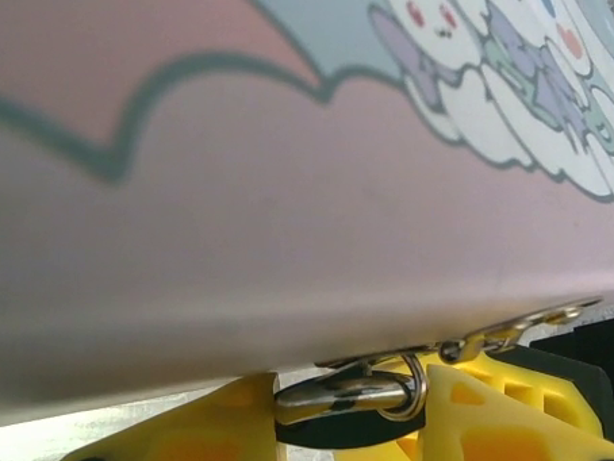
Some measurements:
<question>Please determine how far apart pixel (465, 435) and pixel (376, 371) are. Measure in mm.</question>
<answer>Around 17 millimeters.</answer>
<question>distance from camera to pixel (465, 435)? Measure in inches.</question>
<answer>Around 2.7 inches.</answer>
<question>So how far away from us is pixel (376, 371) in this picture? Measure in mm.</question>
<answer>Around 82 millimeters.</answer>
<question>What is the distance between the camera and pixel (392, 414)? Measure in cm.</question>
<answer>Around 8.3 centimeters.</answer>
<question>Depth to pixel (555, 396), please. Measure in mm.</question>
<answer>Around 107 millimeters.</answer>
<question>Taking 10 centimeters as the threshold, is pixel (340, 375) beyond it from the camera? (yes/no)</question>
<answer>No.</answer>
